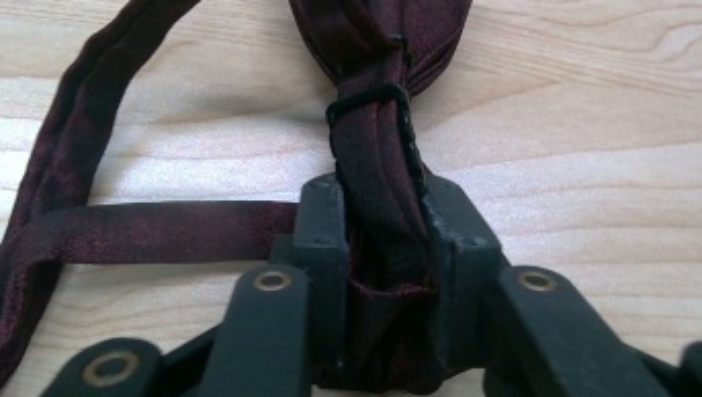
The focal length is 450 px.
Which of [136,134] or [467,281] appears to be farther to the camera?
[136,134]

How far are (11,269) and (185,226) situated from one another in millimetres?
33

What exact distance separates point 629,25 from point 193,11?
0.135m

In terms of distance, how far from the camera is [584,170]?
0.411 feet

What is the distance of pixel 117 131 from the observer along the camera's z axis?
0.381 feet

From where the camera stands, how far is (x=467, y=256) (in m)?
0.072

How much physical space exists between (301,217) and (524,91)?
0.086 metres

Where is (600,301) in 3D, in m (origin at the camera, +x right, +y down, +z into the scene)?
(0.064, 0.026, 0.115)

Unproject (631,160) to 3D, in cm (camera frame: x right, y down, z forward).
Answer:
(8.0, -1.1, 12.7)

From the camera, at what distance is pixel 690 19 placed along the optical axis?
0.472ft

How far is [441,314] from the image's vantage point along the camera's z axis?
0.255ft

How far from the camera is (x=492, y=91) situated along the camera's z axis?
130 millimetres

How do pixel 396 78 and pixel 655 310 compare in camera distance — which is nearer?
pixel 396 78

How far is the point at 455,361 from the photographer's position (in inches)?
3.05

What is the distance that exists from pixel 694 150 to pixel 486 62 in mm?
66

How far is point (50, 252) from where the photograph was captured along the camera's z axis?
8.3cm

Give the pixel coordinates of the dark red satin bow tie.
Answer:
(375, 7)

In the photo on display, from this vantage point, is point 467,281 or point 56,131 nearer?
point 467,281
